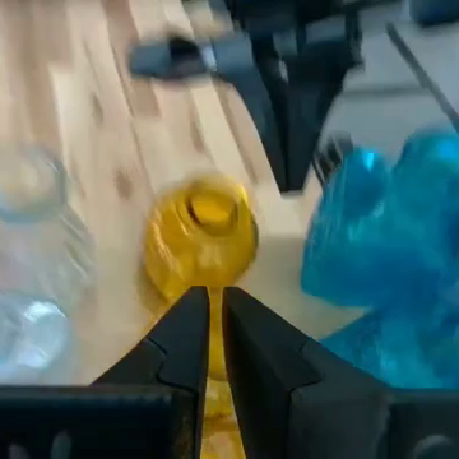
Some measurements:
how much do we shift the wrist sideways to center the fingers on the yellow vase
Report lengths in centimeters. left: 0.2
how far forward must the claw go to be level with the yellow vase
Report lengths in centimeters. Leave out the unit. 8.6
